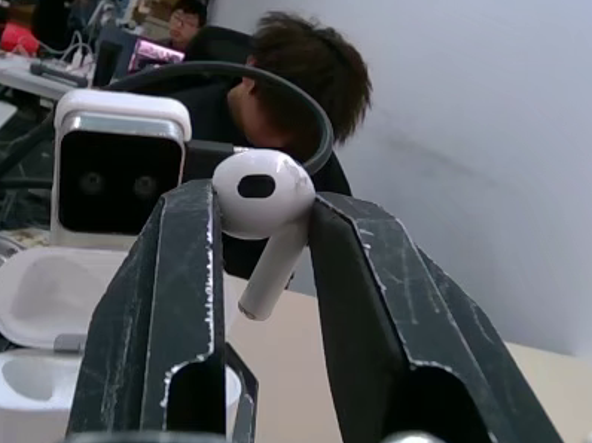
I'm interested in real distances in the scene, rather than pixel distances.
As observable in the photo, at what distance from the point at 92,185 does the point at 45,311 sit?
63 mm

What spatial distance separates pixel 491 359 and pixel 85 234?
153 mm

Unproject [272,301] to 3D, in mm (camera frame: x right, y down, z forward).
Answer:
(-5, 17, 127)

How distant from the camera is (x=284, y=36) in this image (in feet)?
3.282

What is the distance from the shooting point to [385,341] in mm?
66

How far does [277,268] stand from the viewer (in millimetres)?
117

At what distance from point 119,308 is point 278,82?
23.3cm

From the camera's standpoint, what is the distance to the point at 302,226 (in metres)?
0.107

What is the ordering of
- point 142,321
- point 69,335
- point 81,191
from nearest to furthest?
point 142,321
point 69,335
point 81,191

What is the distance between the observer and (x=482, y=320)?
69 mm

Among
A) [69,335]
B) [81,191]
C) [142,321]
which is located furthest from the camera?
[81,191]

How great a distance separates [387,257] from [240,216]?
0.111 feet

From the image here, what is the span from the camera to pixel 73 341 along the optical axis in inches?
4.96

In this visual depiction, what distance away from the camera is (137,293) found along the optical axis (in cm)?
6.7

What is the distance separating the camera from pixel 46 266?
130mm

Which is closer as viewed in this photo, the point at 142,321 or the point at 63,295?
the point at 142,321

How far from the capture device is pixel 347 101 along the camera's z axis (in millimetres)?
1000

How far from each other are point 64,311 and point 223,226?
0.051 m

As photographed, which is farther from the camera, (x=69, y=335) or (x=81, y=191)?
(x=81, y=191)

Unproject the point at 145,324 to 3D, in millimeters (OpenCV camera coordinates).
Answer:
(-16, 11, 63)

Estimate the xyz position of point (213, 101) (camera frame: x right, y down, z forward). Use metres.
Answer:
(-0.142, -0.207, 0.997)
